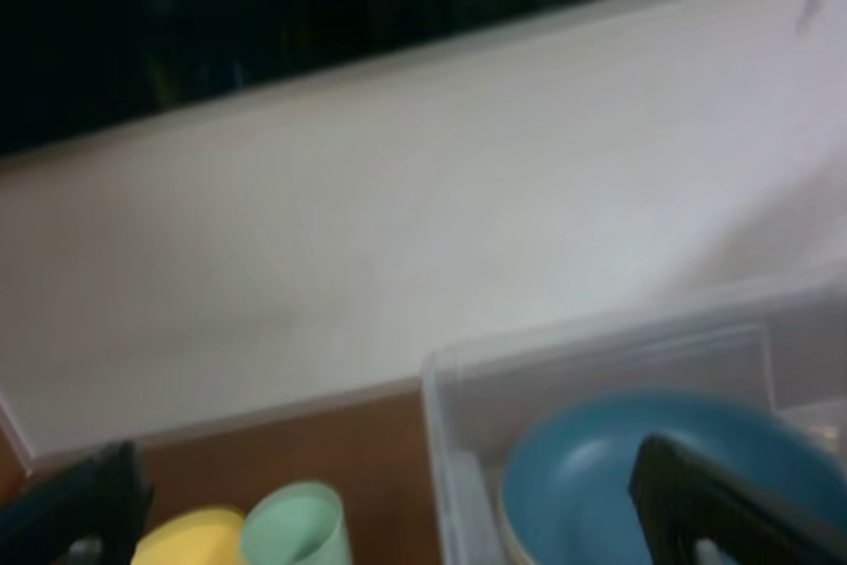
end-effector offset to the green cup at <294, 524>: 7.9 centimetres left, 27.1 centimetres down, 20.2 centimetres forward
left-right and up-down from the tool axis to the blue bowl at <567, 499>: 13.1 centimetres right, 24.6 centimetres down
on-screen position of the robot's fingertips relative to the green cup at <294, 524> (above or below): above
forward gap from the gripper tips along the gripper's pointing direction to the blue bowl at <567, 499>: 20.4 centimetres
